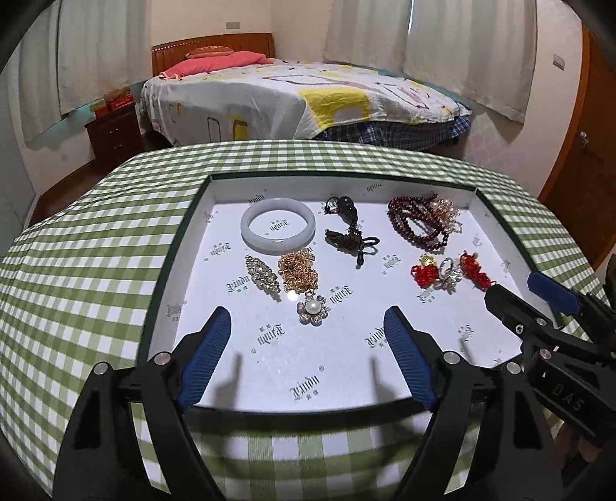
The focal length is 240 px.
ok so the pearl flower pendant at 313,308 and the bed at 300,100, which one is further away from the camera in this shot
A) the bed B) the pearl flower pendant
A
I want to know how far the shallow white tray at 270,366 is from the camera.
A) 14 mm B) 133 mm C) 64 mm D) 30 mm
B
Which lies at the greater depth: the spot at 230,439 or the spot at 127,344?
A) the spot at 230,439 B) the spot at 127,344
B
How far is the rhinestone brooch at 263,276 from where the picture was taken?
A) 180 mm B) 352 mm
A
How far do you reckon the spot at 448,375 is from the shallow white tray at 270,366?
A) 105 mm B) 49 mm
A
